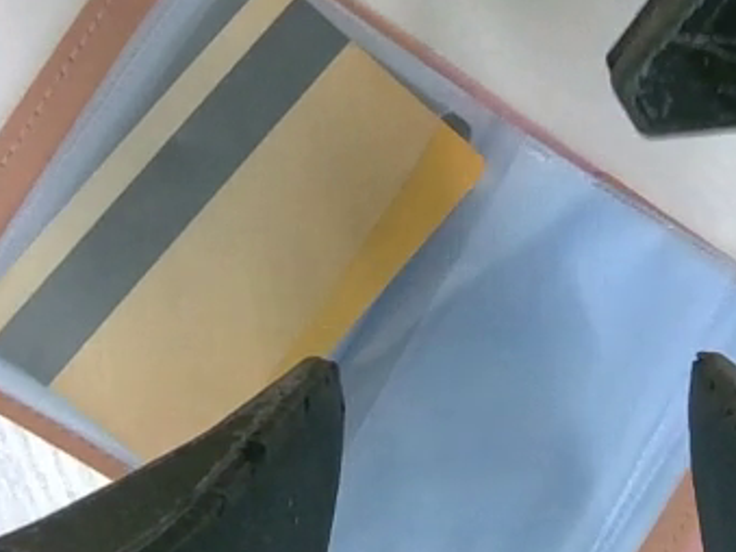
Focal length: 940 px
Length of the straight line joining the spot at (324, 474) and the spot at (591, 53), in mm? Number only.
106
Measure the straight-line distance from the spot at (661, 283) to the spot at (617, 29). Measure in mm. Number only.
54
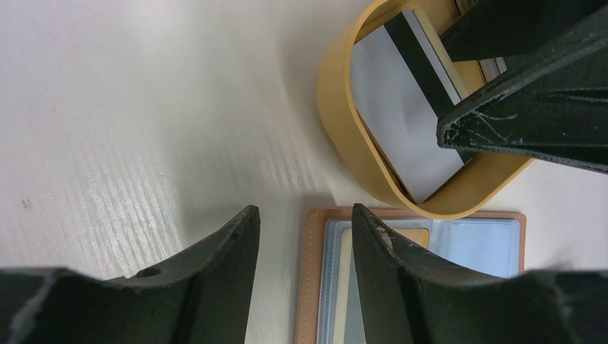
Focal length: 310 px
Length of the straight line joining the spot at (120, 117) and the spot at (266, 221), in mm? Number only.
80
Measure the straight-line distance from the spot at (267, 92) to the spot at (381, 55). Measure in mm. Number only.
58
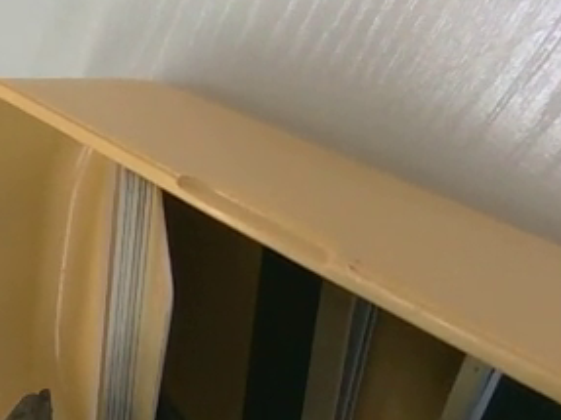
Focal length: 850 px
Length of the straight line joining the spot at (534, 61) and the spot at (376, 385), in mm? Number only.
51
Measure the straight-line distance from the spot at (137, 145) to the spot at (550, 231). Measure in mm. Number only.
57
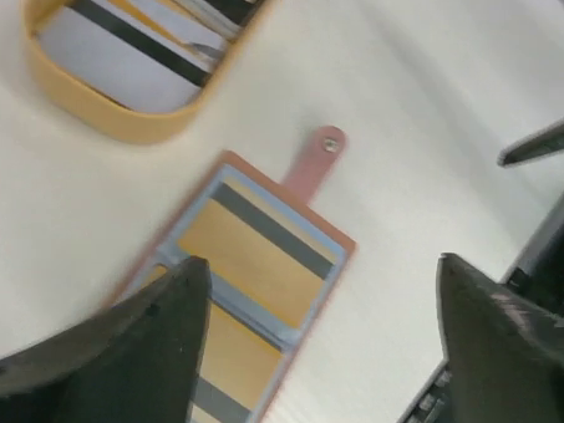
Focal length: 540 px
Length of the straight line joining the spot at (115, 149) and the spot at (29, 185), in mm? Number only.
48
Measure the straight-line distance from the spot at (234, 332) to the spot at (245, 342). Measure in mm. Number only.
8
